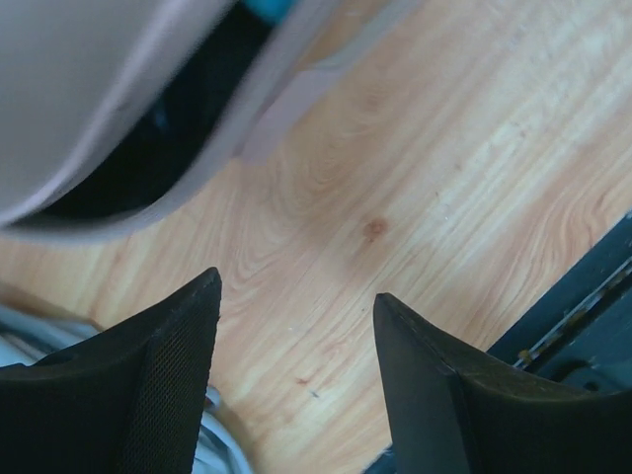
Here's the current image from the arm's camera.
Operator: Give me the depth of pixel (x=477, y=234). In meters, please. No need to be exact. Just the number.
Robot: 0.27
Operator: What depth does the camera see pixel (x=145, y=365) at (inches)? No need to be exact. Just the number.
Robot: 4
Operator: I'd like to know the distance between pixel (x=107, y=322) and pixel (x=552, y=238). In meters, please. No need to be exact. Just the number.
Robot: 0.32
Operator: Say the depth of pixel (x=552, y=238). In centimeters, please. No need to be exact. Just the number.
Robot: 27
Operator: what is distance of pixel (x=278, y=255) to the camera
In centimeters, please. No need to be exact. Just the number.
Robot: 29
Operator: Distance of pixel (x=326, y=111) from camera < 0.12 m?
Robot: nope
